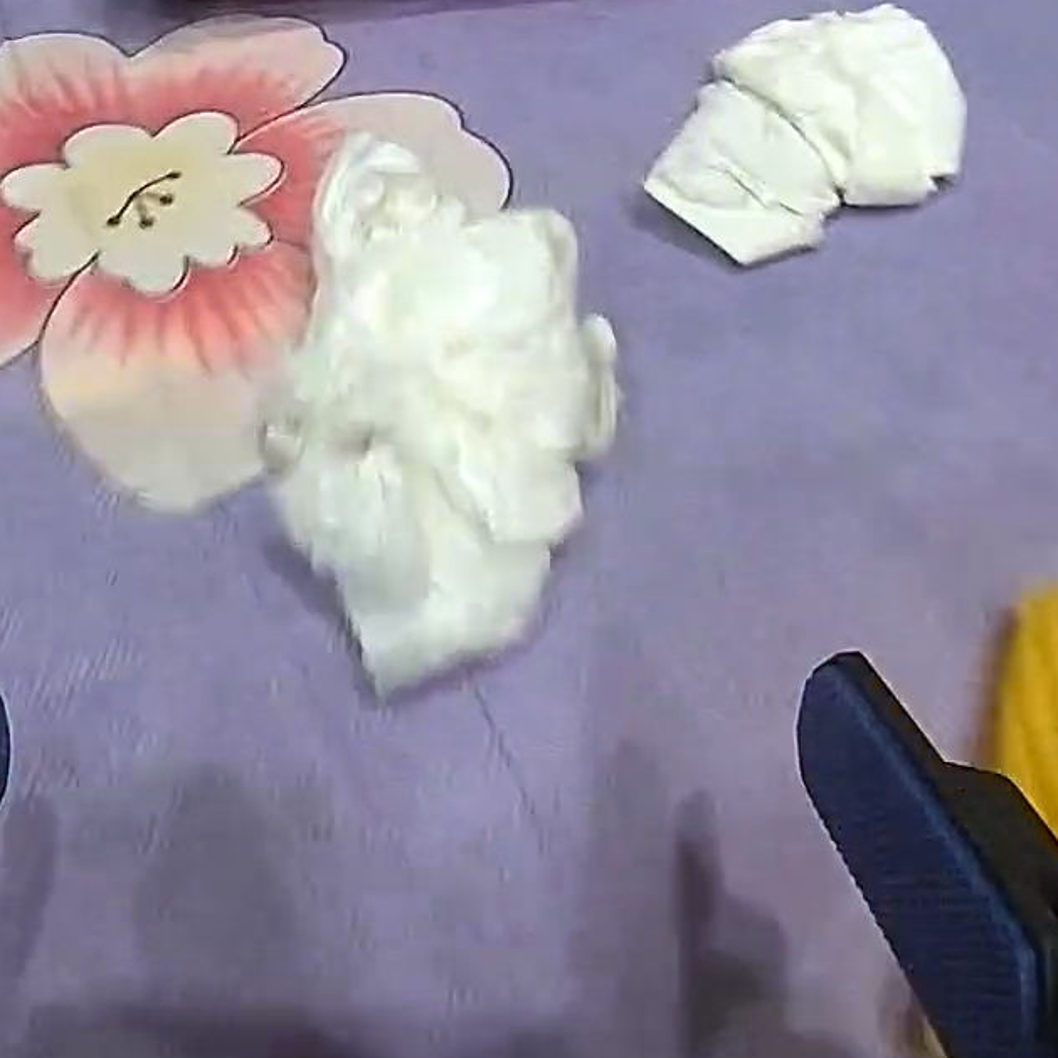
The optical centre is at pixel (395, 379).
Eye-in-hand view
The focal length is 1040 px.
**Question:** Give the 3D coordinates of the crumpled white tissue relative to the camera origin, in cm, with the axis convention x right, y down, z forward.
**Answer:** [0.6, 0.5, 15.7]

